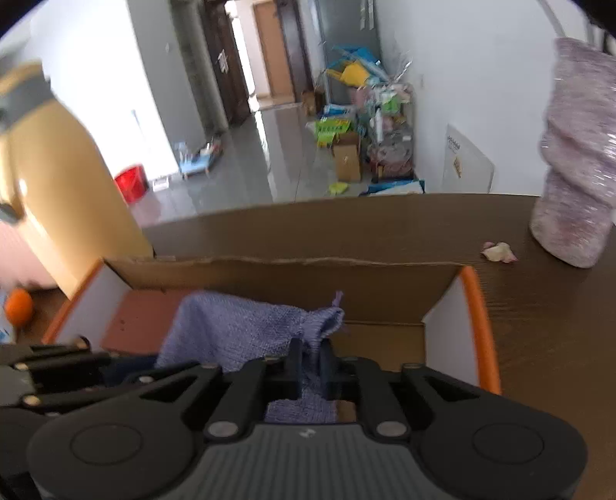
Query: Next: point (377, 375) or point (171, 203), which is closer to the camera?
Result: point (377, 375)
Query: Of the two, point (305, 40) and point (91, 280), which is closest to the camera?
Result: point (91, 280)
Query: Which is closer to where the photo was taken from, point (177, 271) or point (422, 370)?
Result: point (422, 370)
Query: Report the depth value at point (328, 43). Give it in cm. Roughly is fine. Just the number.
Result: 192
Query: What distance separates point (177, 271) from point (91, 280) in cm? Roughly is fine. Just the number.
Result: 10
